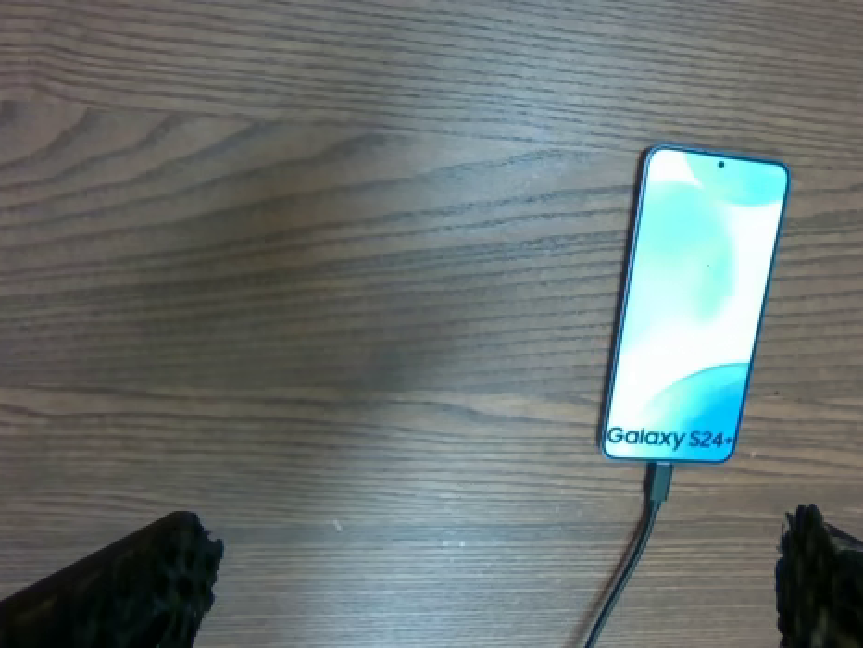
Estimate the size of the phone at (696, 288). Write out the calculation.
Actual size ≈ 15.6 cm
Edge pixels: (670, 459), (718, 154)
Size in pixels = √((718 − 670)² + (459 − 154)²) = 309 px
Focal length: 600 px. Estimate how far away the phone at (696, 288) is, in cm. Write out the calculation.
Distance from the camera = focal length × actual size ÷ size in pixels = 600 × 15.6 ÷ 309 = 30.3 cm
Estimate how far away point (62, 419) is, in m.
0.27
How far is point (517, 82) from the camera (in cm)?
27.1
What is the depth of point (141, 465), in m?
0.28
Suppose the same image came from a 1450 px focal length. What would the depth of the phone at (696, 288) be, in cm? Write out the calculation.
Distance from the camera = focal length × actual size ÷ size in pixels = 1450 × 15.6 ÷ 309 = 73.2 cm
